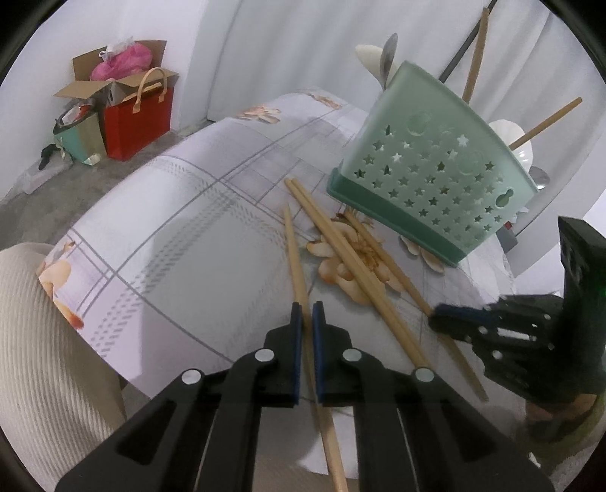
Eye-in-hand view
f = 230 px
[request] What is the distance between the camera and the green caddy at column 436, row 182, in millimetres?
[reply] 182
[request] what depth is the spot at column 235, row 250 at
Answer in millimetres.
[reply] 139
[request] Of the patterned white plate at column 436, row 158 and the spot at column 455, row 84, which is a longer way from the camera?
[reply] Not found.
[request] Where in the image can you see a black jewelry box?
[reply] Not in frame.
